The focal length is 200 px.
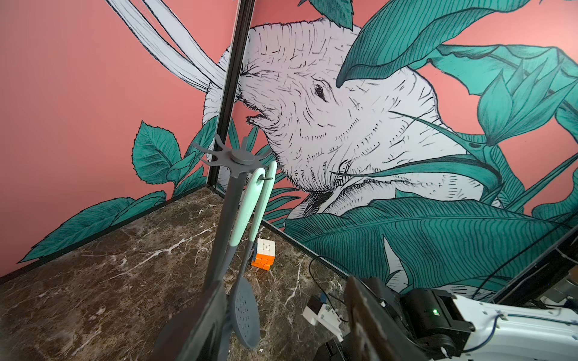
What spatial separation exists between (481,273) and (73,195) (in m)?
1.089

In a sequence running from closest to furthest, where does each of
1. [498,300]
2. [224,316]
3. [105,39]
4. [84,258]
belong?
[224,316], [105,39], [84,258], [498,300]

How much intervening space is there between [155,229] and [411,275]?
0.818 meters

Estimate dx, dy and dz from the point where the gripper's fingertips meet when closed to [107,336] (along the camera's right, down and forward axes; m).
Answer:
(-0.327, 0.229, 0.279)

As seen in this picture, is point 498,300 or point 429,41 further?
point 498,300

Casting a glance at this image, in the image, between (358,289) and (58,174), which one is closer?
(358,289)

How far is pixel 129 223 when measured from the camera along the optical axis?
0.582m

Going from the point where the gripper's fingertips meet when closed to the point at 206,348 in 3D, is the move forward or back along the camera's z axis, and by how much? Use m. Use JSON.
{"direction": "back", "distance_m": 0.030}

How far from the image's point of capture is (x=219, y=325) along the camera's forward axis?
77 millimetres

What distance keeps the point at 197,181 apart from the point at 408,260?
32.46 inches

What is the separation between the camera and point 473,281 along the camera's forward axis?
1.964 ft

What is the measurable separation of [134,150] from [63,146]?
0.144m

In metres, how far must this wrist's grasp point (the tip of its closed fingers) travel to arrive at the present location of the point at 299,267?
0.609

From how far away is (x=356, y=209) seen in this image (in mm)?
686

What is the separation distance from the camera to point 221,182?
2.987 ft

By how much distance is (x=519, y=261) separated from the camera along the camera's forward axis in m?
0.538

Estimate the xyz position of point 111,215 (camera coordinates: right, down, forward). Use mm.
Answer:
(-486, 108, 571)

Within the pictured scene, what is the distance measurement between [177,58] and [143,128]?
0.660ft

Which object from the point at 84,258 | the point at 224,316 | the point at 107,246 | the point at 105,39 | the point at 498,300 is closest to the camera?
the point at 224,316

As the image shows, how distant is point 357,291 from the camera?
0.268 ft

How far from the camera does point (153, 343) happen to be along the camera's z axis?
0.388m

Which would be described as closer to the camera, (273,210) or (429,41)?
(429,41)

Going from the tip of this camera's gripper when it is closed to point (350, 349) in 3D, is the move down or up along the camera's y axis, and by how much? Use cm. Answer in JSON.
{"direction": "down", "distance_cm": 22.3}

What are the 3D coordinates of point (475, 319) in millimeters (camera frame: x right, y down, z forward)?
(287, 203, 303)

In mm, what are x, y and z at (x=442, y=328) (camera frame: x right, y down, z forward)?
(231, 209, 294)

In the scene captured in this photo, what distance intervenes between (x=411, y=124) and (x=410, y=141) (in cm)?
4.3

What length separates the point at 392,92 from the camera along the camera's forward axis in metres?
0.549
